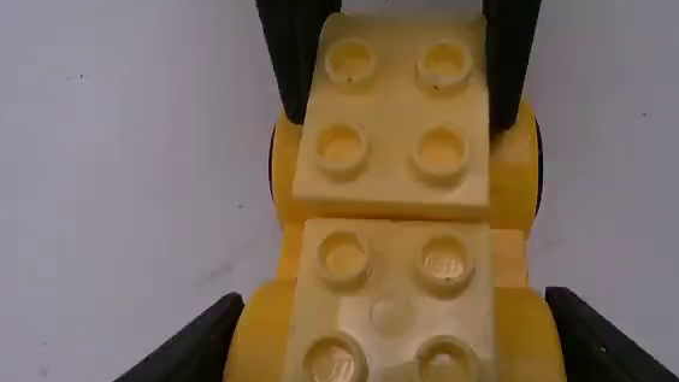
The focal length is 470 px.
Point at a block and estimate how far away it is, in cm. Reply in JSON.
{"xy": [390, 352], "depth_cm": 7.1}
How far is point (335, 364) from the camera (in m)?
0.07
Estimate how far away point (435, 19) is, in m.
0.09
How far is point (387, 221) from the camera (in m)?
0.08
